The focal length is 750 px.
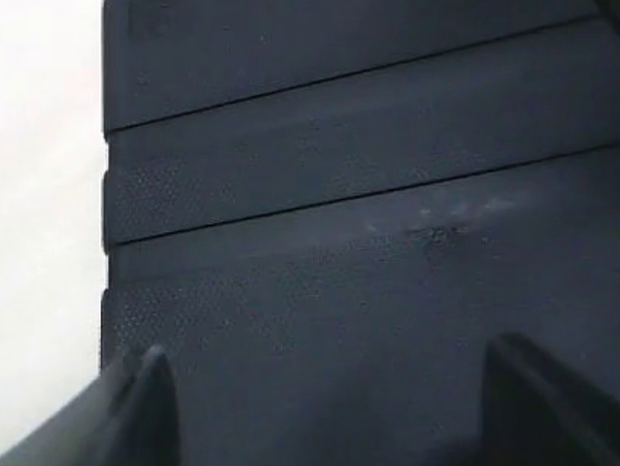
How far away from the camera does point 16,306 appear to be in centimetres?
31.1

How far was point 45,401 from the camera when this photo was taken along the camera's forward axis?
29.2 centimetres

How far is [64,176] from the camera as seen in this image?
32.7cm

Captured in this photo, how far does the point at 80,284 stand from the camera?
1.001 feet

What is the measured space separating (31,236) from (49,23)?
11.0 centimetres

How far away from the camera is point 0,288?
0.32 meters

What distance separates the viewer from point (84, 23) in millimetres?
355

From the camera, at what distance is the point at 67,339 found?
11.73 inches

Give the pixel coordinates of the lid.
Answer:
(336, 203)

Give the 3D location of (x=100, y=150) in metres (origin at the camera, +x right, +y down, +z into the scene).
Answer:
(-0.091, -0.036, 0.326)

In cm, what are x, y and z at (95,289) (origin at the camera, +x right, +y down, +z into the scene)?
(-8.6, 2.3, 30.2)

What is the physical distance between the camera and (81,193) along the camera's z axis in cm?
32.1
